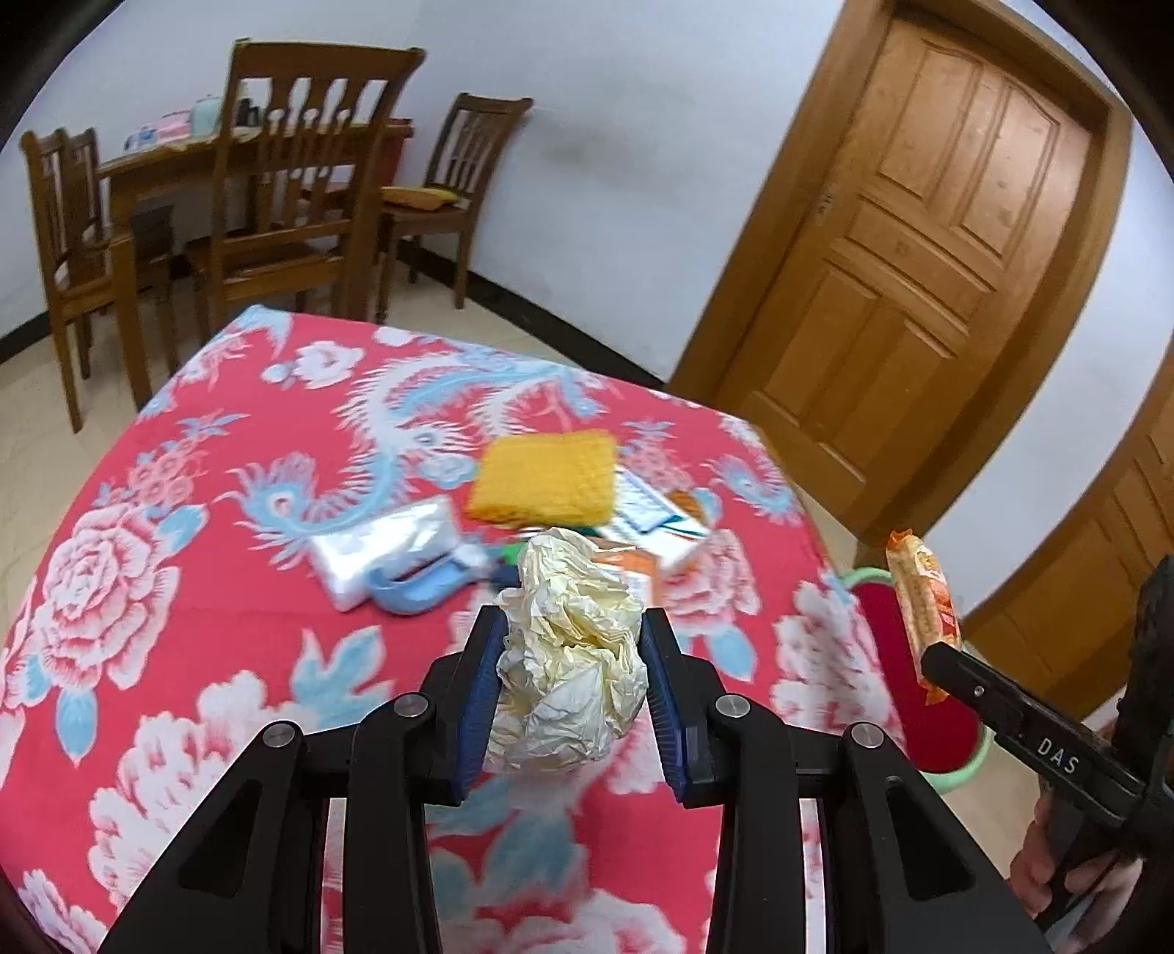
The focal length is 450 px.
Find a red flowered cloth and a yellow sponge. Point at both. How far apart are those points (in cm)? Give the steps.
Red flowered cloth: at (609, 862), depth ≈ 14.5 cm
Yellow sponge: at (532, 478), depth ≈ 24.8 cm
Offset across the image ≈ 16.8 cm
Depth offset = 24.8 − 14.5 = 10.3 cm
Distance = √(offset across the image² + depth offset²) = √(16.8² + 10.3²) = 19.7 cm
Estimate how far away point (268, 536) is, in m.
0.20
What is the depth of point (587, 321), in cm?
155.4
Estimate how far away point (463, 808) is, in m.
0.15
